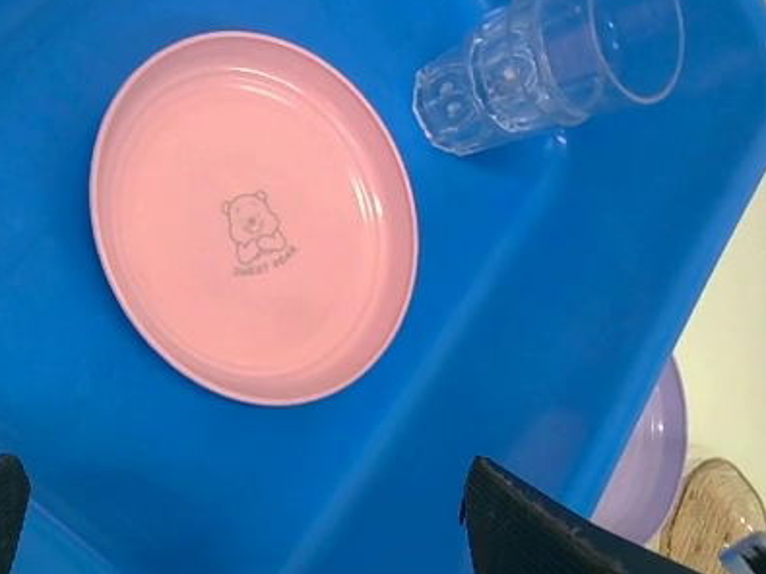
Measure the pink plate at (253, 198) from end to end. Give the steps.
True size: about 19.7 cm
Edges: (254, 35), (254, 402)
Size in pixels = 402 - 35 = 367 px
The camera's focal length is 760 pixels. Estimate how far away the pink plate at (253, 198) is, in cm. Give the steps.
Distance from the camera = focal length * true size / size in pixels = 760 * 19.7 / 367 = 40.8 cm
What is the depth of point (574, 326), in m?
0.42
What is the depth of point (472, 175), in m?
0.51
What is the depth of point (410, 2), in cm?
49.6
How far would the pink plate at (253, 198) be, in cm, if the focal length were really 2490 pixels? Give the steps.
Distance from the camera = focal length * true size / size in pixels = 2490 * 19.7 / 367 = 133.7 cm
